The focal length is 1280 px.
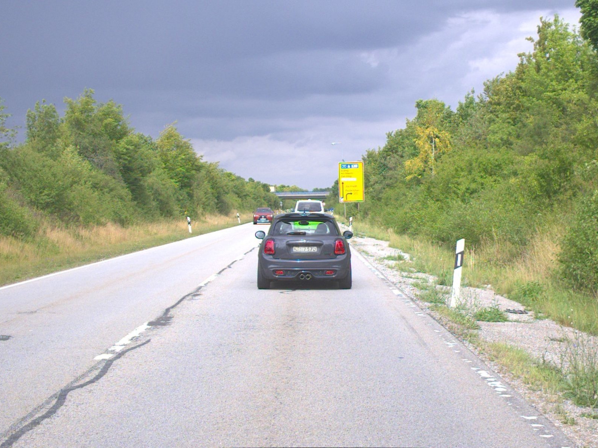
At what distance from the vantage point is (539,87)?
48.9 metres

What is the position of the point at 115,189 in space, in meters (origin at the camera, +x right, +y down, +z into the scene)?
(-10.20, -1.90, 71.34)

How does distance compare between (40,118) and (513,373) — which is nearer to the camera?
(513,373)

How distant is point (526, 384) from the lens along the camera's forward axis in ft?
36.4

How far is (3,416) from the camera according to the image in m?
9.28

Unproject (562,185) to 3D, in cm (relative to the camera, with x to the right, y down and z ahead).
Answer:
(724, -105, 3512)

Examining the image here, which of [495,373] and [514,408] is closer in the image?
[514,408]

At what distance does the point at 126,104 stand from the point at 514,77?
96.0 feet

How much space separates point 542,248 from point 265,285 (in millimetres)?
9228

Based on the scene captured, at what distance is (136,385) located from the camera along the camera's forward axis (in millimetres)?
10863

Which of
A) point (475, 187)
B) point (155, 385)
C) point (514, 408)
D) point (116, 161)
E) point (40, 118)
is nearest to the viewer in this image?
point (514, 408)

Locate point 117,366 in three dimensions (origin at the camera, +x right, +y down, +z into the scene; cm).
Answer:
(-174, 136, 1229)

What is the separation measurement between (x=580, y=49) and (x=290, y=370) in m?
37.5

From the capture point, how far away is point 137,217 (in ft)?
225

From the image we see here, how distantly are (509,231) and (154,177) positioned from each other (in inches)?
1872

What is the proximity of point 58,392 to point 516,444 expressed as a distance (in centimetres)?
405

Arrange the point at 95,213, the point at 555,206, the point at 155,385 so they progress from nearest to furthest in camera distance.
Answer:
the point at 155,385
the point at 555,206
the point at 95,213

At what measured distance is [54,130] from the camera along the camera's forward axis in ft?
210

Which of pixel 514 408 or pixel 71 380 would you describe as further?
pixel 71 380

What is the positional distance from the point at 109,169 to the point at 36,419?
6532cm

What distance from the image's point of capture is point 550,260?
28669 mm

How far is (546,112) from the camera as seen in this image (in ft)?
154

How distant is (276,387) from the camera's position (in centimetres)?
1074
